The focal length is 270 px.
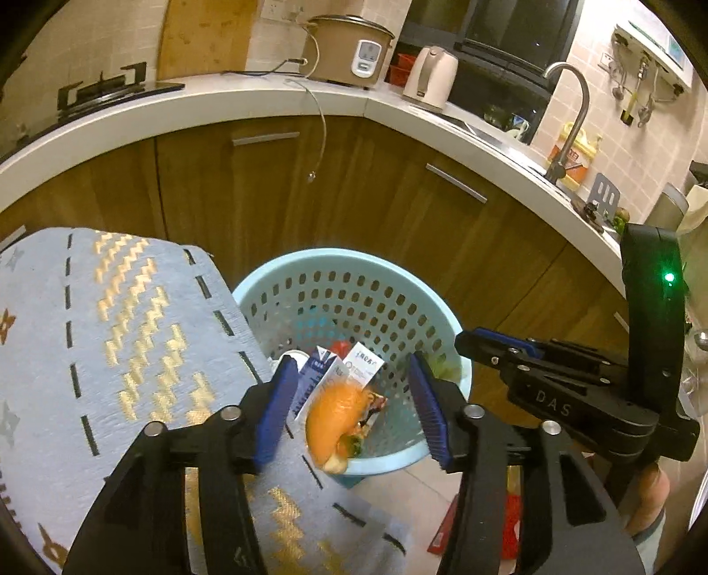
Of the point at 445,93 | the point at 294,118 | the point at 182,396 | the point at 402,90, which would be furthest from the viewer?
the point at 402,90

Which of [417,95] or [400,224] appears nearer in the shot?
[400,224]

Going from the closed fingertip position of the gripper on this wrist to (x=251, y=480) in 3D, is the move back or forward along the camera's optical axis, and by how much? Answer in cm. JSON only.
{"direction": "back", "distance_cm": 1.9}

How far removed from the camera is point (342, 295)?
1.305 feet

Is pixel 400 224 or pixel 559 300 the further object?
pixel 400 224

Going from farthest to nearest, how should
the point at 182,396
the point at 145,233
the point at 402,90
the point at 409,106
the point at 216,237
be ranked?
the point at 402,90 → the point at 409,106 → the point at 216,237 → the point at 145,233 → the point at 182,396

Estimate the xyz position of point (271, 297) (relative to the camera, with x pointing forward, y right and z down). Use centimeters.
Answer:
(33.0, -10.2, 0.6)

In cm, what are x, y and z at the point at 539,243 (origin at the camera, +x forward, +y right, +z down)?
(42.4, 35.2, -9.3)

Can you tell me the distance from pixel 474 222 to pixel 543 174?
0.44 metres

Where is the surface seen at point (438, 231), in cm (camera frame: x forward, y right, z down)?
(56.6, 18.5, -13.6)

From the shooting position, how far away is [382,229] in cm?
66.3

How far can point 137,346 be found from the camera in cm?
13.4

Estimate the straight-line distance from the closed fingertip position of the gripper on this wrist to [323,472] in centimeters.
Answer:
7.7

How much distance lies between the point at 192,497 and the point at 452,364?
28.1cm

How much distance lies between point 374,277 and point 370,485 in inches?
23.56

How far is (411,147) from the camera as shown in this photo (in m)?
0.51

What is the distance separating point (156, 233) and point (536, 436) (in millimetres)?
506

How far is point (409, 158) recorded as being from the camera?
1.724 feet

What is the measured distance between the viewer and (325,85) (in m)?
0.53

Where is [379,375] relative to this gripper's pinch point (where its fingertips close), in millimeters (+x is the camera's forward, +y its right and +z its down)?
(301, 43, 101)

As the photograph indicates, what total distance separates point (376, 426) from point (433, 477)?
463mm

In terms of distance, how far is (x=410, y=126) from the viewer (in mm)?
470

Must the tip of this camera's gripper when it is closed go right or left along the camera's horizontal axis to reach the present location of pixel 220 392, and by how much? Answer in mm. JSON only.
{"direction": "left", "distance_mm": 79}

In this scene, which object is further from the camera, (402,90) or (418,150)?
(402,90)

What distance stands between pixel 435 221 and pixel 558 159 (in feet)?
1.68

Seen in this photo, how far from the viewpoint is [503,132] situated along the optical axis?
78.9cm

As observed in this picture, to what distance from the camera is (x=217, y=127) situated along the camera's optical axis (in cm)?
32.4
